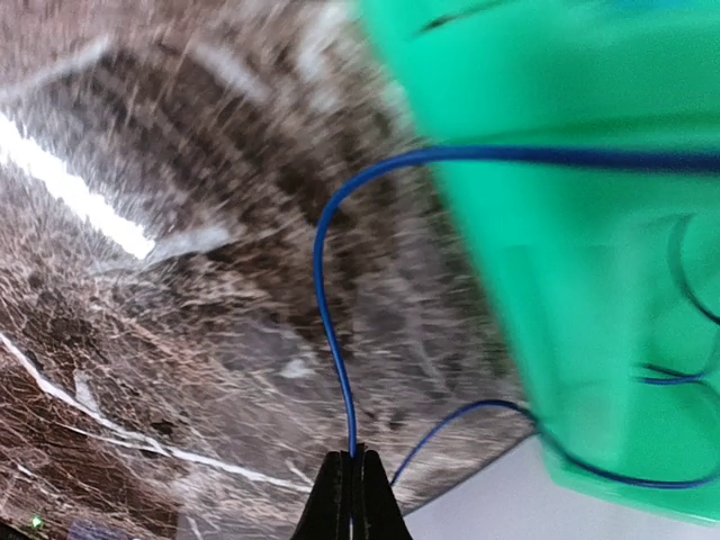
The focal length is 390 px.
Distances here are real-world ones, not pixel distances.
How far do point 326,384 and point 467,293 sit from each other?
4.9cm

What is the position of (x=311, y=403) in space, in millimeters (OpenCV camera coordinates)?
(-12, 41, 115)

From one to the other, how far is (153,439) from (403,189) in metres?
0.119

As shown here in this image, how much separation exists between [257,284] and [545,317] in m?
0.066

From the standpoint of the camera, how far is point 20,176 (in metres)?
0.071

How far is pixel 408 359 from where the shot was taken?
0.111 m

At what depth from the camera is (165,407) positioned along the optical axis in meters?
0.111

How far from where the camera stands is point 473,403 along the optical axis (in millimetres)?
125

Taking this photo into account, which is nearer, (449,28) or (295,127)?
(449,28)

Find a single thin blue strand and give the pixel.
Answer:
(321, 282)

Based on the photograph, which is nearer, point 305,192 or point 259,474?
point 305,192

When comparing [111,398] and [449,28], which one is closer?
[449,28]

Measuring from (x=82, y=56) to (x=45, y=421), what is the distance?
131mm

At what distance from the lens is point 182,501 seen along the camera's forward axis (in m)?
0.139

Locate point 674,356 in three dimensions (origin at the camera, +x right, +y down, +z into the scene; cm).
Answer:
(11.9, 3.1, 10.4)

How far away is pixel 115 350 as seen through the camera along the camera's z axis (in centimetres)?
9.8

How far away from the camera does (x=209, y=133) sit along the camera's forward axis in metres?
0.075

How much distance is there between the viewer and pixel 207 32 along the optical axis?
6.5cm
